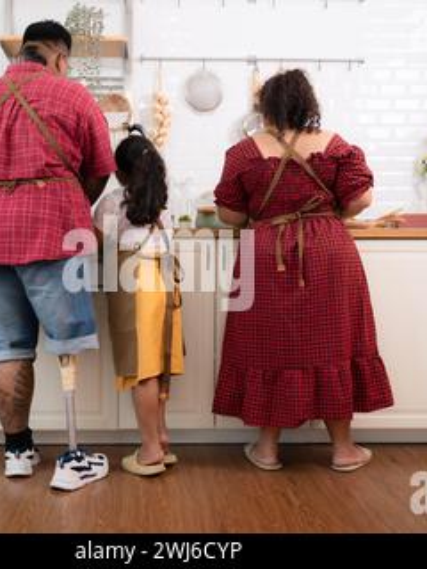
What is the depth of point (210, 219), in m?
2.543
